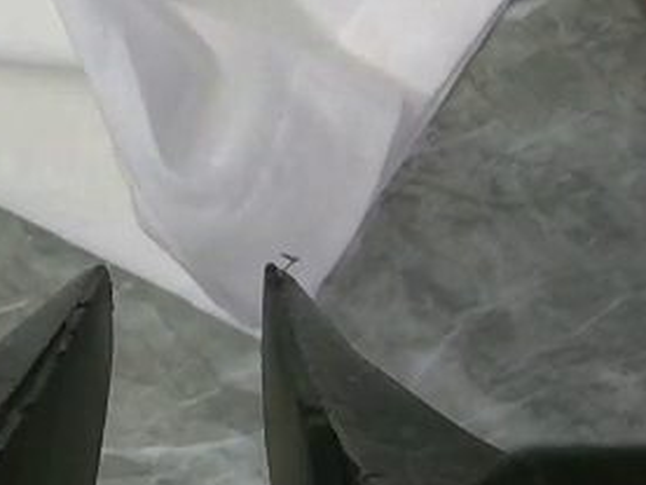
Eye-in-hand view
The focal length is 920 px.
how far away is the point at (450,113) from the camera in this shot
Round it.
0.21 metres.
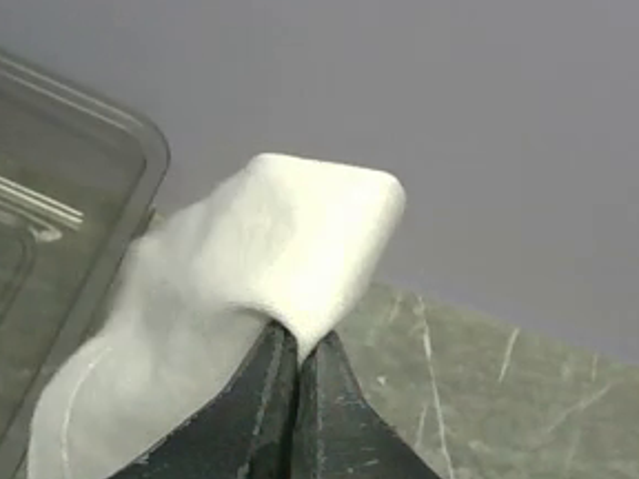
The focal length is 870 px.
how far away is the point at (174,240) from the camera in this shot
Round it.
0.17 metres.
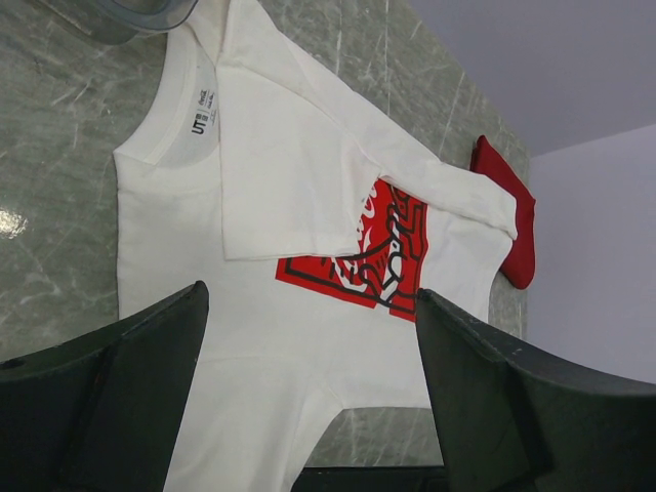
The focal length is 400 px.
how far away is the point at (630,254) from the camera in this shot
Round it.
0.79 metres.
